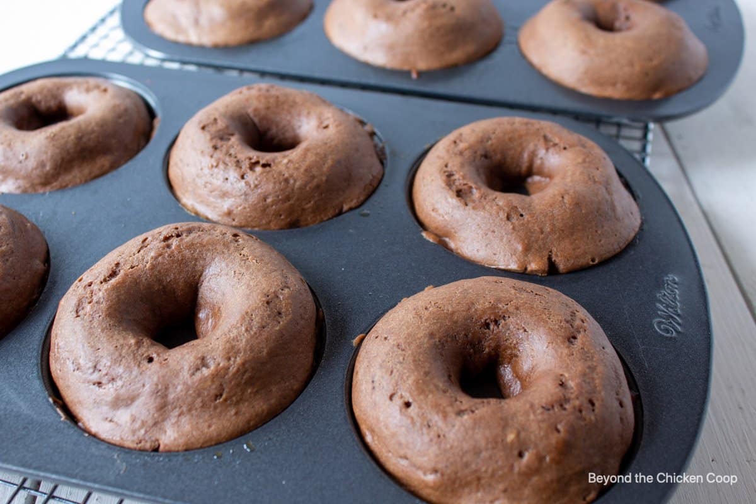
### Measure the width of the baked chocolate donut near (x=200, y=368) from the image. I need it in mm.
77 mm

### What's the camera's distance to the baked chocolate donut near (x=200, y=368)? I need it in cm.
24.4 cm

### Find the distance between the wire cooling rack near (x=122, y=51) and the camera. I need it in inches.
16.5 in

